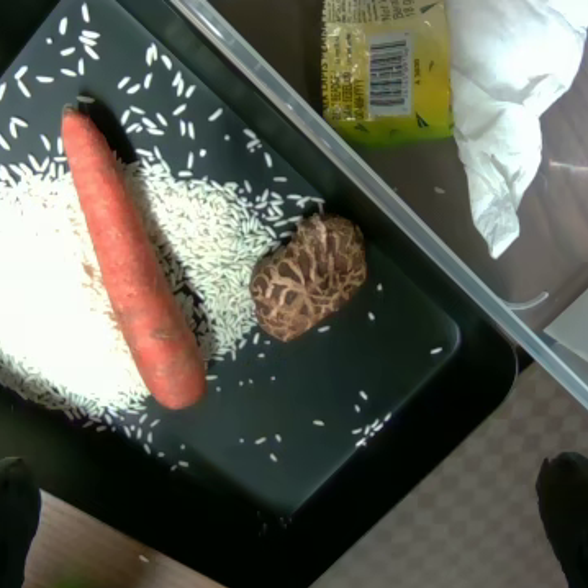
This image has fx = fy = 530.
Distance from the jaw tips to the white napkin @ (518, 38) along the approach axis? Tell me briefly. The approach depth from the fingertips to the white napkin @ (518, 38) is about 7 inches.
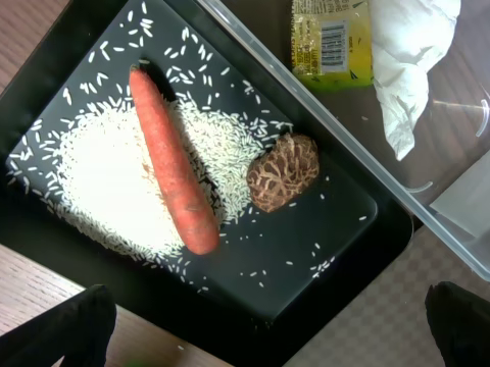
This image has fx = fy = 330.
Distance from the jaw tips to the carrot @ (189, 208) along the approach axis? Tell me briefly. The approach depth from the fingertips to the carrot @ (189, 208) is about 5 inches.
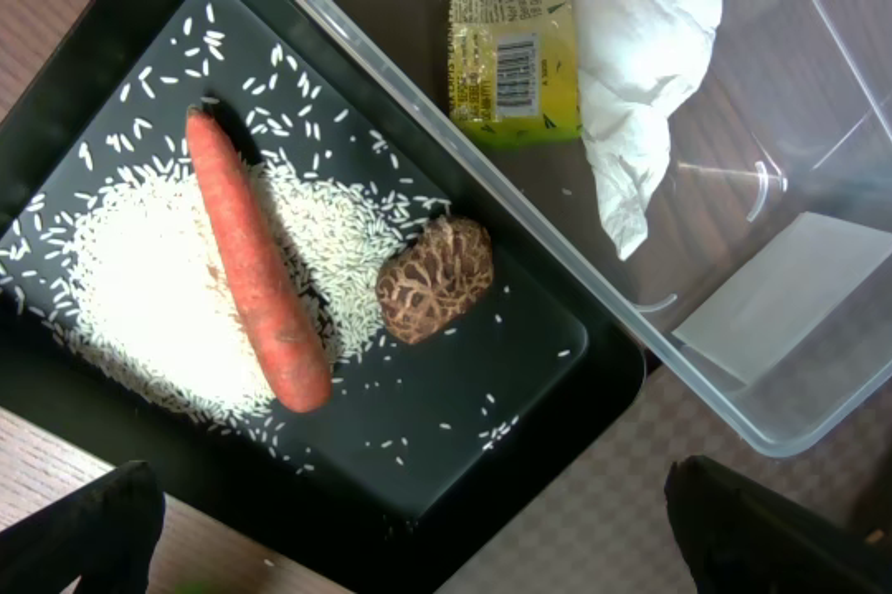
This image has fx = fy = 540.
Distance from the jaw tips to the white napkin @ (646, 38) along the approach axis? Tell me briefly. The approach depth from the fingertips to the white napkin @ (646, 38) is about 7 inches.
